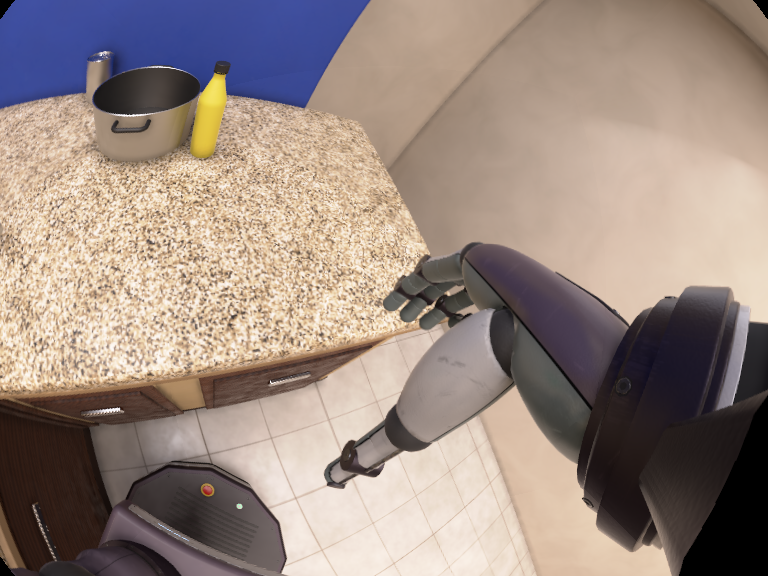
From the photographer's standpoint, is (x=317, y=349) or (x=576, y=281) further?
(x=576, y=281)

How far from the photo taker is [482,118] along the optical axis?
156.8 centimetres

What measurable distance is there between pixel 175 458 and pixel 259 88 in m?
1.396

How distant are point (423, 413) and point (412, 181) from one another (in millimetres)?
2222

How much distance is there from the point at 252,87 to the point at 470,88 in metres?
1.591

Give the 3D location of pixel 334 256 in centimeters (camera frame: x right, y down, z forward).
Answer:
(-10.2, -6.5, 57.1)

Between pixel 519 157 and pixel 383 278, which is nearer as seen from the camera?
pixel 383 278

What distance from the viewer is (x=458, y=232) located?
1843 mm

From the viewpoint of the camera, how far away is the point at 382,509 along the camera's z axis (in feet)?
3.705

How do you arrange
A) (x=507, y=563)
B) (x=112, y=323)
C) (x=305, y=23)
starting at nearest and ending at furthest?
(x=112, y=323) → (x=305, y=23) → (x=507, y=563)

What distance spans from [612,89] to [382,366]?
208.3cm

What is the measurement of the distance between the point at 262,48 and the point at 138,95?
1.210ft

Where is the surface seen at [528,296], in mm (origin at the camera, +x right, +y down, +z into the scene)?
(42, 2, 75)

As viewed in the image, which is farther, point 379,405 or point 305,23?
point 379,405

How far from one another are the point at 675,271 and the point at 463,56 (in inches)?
71.21

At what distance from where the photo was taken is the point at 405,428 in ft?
0.316

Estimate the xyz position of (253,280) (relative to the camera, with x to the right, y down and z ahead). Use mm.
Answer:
(-221, -13, 444)

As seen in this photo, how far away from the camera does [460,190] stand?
5.874ft

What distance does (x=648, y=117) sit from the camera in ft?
2.573

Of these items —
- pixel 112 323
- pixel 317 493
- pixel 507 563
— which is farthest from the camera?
pixel 507 563

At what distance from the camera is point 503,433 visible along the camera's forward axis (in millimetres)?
1642

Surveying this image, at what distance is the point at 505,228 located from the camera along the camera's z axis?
1.573 metres

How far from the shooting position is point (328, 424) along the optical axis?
4.072 feet
